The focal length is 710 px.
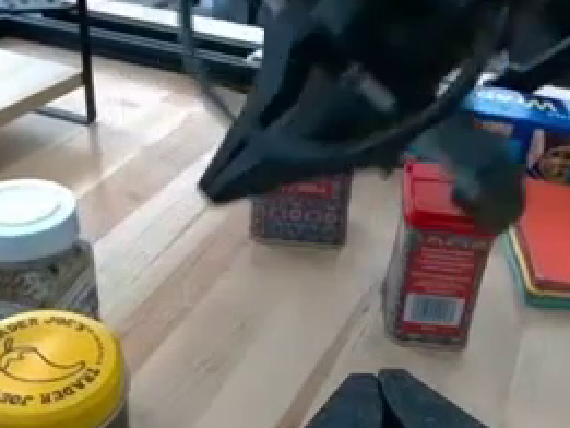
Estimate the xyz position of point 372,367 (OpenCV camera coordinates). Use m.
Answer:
(0.047, 0.082, 0.371)

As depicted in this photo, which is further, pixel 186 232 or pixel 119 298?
pixel 186 232

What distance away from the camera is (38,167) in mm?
540

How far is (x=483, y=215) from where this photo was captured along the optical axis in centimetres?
28.0

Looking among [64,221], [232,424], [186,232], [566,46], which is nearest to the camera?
[64,221]

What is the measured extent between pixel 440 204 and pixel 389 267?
71 mm

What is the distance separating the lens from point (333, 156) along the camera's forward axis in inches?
11.46

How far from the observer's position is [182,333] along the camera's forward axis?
387 millimetres

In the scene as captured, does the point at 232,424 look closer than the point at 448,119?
No

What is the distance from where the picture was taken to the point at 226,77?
0.71 meters

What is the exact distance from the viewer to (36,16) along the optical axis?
79.7 centimetres

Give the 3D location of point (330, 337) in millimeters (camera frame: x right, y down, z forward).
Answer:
(26, 69, 391)

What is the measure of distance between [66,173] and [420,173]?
0.28m

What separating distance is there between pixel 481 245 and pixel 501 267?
12.2 centimetres

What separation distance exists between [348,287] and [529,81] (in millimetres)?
274

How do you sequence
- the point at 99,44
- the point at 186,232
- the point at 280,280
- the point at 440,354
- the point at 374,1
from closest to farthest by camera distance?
1. the point at 374,1
2. the point at 440,354
3. the point at 280,280
4. the point at 186,232
5. the point at 99,44

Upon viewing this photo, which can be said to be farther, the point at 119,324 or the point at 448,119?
the point at 119,324

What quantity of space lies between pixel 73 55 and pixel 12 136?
0.20 meters

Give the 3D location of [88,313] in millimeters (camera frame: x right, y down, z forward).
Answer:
(-85, 43, 305)

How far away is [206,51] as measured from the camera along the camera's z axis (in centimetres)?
76.1

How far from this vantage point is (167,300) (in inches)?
16.21

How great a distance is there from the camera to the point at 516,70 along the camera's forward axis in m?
0.59

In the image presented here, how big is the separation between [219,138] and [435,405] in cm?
52.8
